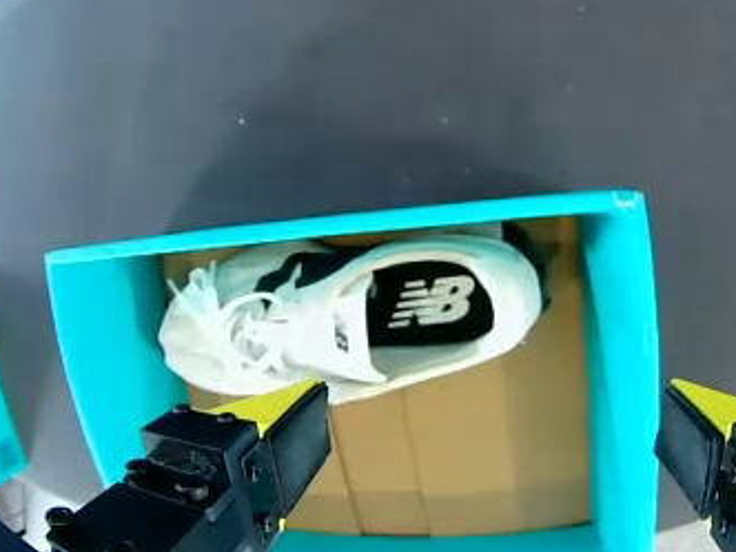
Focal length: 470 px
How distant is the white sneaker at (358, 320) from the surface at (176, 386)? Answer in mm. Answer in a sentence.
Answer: Measured in 3D, the distance from the surface at (176, 386) to the white sneaker at (358, 320) is 252 millimeters.
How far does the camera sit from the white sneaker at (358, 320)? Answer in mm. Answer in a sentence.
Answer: From the viewpoint of this photo, the white sneaker at (358, 320) is 250 millimeters away.
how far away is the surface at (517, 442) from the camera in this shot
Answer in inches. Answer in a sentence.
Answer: From the lens, the surface at (517, 442) is about 14.0 inches away.
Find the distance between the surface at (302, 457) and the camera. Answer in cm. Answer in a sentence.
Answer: In camera coordinates, the surface at (302, 457) has a depth of 10.3 centimeters.
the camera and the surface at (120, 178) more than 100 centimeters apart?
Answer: no
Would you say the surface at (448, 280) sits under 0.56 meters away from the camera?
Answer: yes
